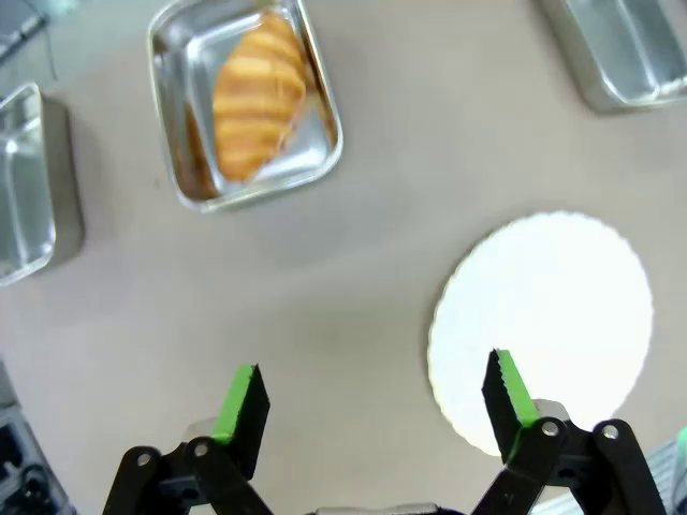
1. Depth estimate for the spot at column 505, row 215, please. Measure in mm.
302
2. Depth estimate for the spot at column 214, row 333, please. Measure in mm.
324
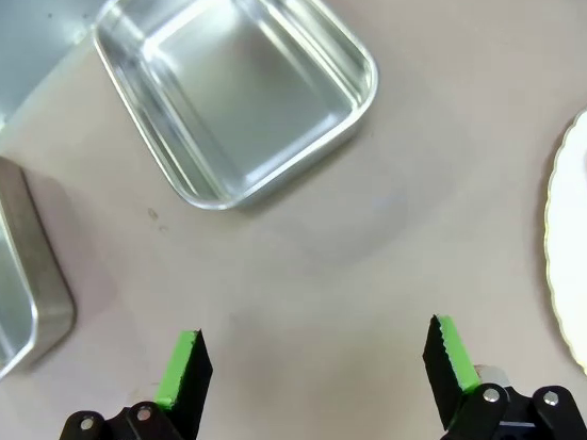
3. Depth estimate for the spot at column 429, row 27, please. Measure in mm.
243
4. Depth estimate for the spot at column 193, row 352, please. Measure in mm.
124
